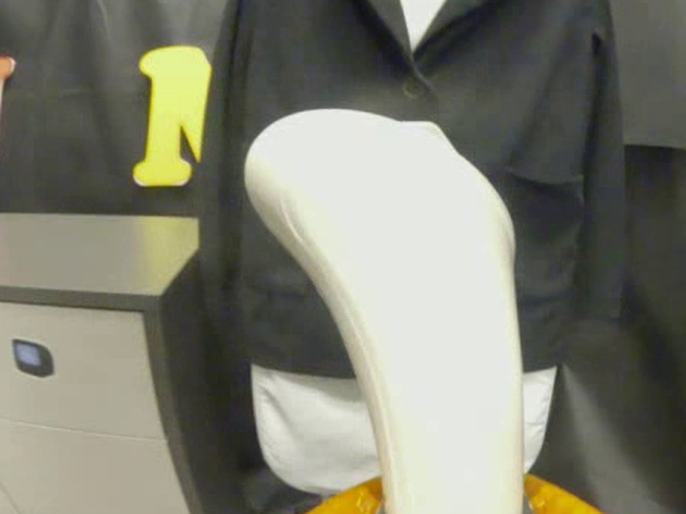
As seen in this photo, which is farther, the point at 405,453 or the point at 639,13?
the point at 639,13

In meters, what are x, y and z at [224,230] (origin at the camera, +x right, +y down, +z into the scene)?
(-0.123, -0.031, 0.501)

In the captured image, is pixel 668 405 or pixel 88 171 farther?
pixel 88 171

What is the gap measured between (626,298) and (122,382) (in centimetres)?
77.9

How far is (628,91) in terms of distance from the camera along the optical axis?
0.715 metres

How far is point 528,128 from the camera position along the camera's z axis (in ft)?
1.486

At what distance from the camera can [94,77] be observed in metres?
0.831

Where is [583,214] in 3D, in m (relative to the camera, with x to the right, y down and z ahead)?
(0.253, -0.056, 0.479)

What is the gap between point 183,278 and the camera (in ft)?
1.441

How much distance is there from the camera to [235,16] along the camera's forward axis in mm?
467

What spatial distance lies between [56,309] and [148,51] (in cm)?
70.7

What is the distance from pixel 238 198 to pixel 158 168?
50.8 cm

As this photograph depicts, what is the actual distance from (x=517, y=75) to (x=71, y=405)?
56.1 cm

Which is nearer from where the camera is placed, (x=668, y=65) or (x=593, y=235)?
(x=593, y=235)

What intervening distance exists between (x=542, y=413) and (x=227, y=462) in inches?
15.56

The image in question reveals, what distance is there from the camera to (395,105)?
450mm

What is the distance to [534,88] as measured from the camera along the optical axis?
1.467ft

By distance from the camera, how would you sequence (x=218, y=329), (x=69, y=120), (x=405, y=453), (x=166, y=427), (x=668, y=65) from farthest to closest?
(x=69, y=120) → (x=668, y=65) → (x=218, y=329) → (x=166, y=427) → (x=405, y=453)

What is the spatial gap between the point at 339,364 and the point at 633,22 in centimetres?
83.2

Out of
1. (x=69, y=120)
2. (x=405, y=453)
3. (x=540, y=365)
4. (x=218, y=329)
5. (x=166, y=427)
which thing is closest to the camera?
(x=405, y=453)

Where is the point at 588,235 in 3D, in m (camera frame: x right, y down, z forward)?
(0.263, -0.029, 0.489)

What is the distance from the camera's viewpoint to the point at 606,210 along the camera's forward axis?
0.490 meters

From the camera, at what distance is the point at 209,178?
0.494 m
